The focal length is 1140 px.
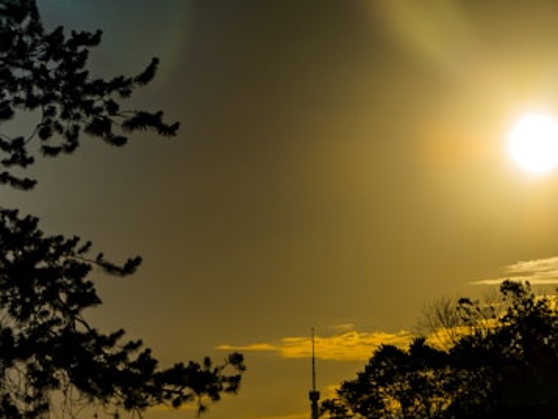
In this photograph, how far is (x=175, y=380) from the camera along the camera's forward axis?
55.4 feet

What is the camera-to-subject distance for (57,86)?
16304 mm

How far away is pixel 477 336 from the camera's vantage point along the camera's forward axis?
73.2 meters

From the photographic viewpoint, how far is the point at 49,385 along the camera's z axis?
16526mm

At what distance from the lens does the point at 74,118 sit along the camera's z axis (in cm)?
1643

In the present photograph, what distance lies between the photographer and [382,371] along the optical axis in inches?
3094

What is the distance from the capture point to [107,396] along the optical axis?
54.5ft

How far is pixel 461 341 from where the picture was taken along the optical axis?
73.4 meters
